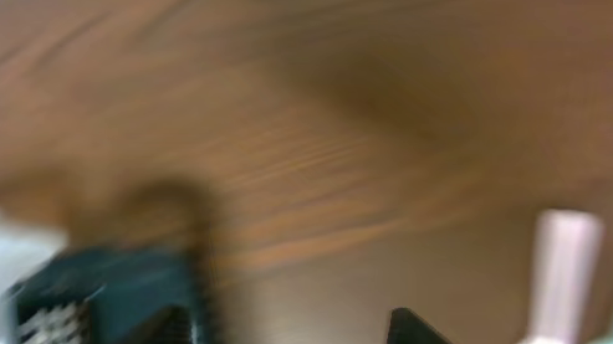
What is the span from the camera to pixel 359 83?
368mm

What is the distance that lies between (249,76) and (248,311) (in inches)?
8.25

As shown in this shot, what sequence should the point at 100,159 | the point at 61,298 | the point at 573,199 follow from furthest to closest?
the point at 100,159
the point at 573,199
the point at 61,298

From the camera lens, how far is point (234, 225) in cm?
34.8

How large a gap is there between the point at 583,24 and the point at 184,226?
39.2 centimetres

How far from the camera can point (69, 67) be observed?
1.265 ft

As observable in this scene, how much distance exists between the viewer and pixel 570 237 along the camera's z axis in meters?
0.334

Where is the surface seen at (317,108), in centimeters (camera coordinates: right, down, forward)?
(0.9, -5.6, 36.5)

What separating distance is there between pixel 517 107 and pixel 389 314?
0.681 feet

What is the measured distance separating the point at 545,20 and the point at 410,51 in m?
0.120

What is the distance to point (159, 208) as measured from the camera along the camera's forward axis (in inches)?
13.95

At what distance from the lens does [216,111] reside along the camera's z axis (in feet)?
1.212

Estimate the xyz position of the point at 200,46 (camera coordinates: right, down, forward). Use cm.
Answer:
(-10.1, -11.9, 38.3)

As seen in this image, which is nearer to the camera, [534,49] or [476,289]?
[476,289]

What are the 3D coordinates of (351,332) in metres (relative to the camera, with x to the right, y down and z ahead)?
(0.036, 0.131, 0.327)

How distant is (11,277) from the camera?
34.6cm

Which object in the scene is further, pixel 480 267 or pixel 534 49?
pixel 534 49

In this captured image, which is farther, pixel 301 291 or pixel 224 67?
pixel 224 67

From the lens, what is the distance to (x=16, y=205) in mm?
361

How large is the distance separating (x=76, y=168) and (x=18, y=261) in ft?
0.325

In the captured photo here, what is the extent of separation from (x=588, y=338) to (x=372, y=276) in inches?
6.74

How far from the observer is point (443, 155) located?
352 mm

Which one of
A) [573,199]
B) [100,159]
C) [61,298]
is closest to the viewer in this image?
[61,298]
